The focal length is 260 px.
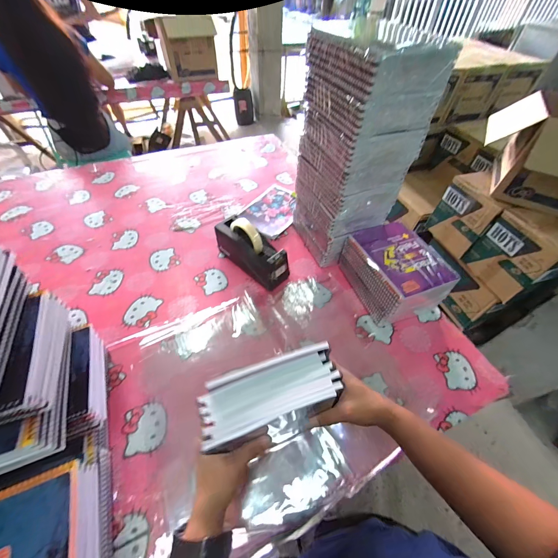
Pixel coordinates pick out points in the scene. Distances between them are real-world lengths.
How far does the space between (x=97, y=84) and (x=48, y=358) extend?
164.9 cm

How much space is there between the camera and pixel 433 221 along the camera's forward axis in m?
1.371

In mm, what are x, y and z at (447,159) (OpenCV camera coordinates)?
(1082, -767, 1685)

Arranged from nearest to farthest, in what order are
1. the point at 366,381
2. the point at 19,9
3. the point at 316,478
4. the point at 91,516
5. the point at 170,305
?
the point at 91,516, the point at 316,478, the point at 366,381, the point at 170,305, the point at 19,9

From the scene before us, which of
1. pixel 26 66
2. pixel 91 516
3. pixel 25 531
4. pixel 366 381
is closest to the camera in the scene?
pixel 25 531

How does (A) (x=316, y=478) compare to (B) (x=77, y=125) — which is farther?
(B) (x=77, y=125)

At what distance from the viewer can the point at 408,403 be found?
19.51 inches

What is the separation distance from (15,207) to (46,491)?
0.881 meters

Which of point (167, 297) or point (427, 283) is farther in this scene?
point (167, 297)

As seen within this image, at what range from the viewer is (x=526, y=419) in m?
1.232

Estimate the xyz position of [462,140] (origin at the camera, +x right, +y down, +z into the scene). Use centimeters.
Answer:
(108.6, -82.3, 155.8)

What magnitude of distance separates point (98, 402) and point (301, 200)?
0.590m

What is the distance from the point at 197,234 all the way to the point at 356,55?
0.561 m

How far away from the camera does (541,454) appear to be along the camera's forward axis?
47.11 inches

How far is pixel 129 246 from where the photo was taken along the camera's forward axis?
730 mm

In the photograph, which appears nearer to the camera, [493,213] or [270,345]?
[270,345]

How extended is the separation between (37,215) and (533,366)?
6.829ft

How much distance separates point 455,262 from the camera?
1301mm

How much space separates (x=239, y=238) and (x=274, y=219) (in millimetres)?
215

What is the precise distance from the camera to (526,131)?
1008 millimetres

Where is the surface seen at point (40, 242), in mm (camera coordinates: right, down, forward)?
(-669, -102, 738)

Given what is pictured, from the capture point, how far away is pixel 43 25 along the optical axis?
1.093m

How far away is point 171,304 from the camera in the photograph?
61.7cm
